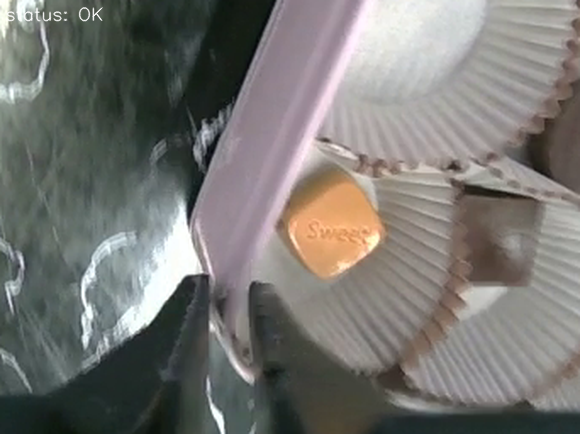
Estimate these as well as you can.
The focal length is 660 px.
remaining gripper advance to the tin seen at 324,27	0.033m.
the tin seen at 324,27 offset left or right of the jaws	0.019m to the right.
